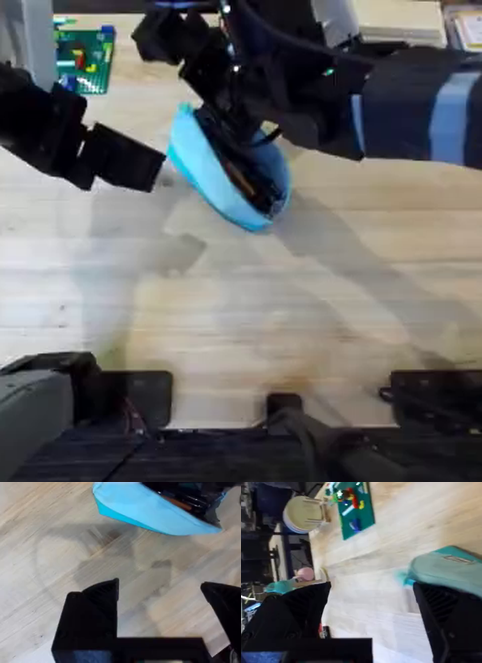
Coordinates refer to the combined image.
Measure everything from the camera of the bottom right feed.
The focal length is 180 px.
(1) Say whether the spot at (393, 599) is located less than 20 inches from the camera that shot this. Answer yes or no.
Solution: yes
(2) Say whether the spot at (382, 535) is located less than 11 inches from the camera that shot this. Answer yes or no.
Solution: no
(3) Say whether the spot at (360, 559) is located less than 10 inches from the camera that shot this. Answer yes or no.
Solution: no
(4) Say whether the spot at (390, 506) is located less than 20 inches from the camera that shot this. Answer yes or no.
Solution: yes
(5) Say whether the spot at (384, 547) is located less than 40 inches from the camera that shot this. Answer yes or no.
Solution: yes
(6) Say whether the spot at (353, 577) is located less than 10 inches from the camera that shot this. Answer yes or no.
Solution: no
